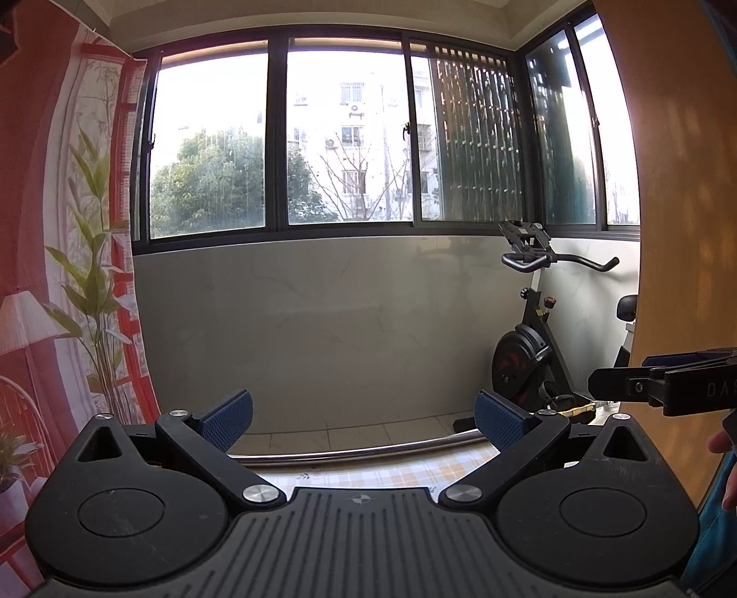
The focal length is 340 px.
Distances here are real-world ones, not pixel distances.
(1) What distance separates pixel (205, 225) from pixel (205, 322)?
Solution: 51.1 cm.
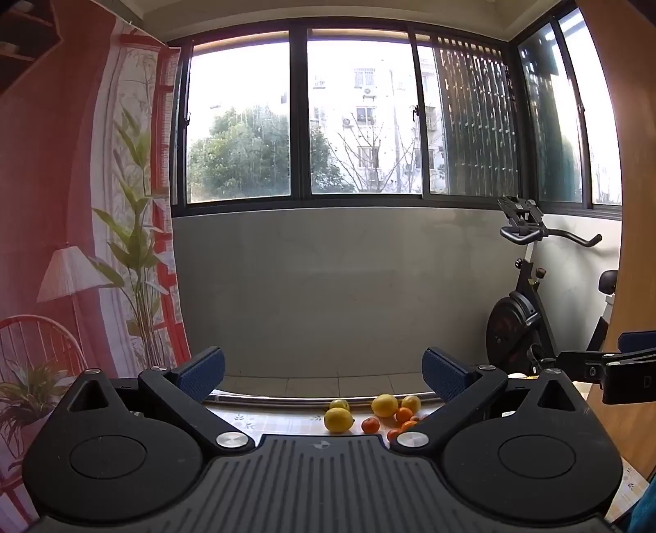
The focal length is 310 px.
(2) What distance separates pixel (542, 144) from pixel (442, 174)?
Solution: 77.9 cm.
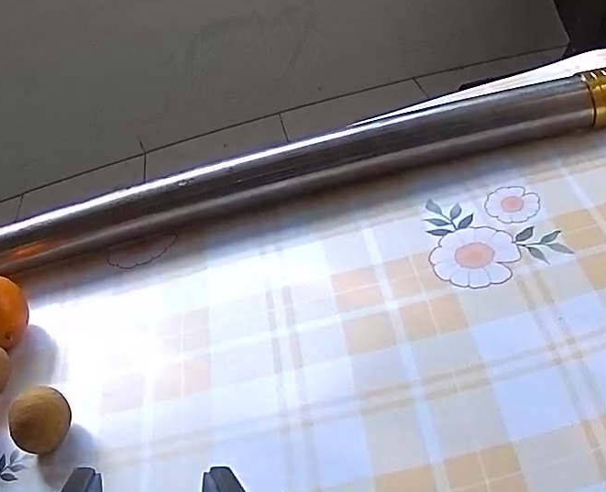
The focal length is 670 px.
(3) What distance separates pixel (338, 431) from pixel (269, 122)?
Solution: 121.5 cm.
